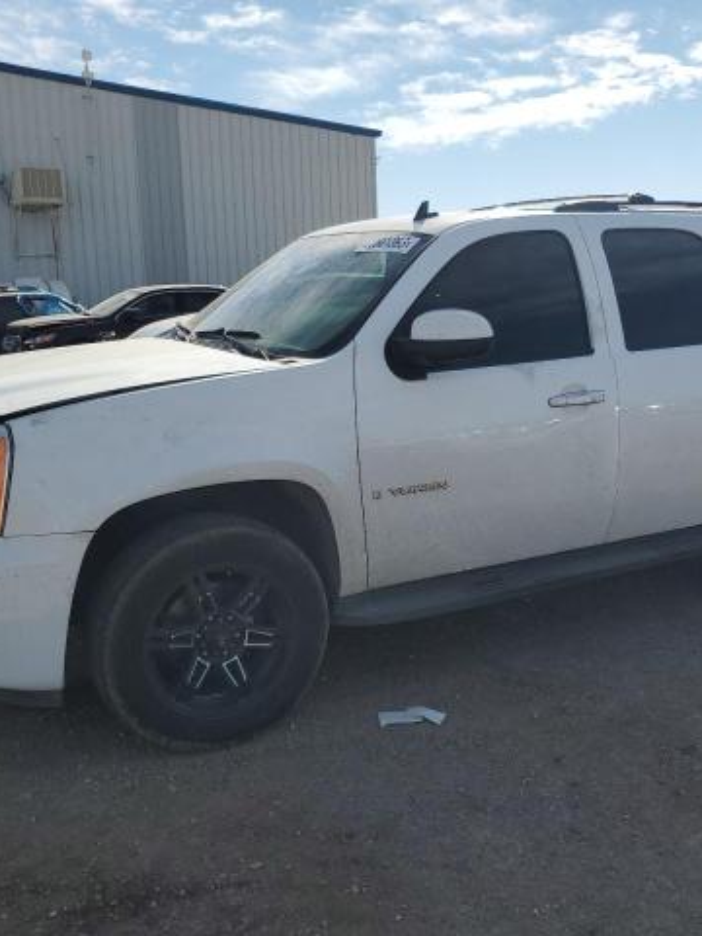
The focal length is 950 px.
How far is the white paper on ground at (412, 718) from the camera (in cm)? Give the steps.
Endpoints: (377, 717), (446, 714)
Physical size ≈ 27.0 cm
Size in the image = √((446 − 377)² + (717 − 714)²) = 69 px
Depth = focal length × physical size ÷ size in the image = 950 × 27.0 ÷ 69 = 371.7 cm
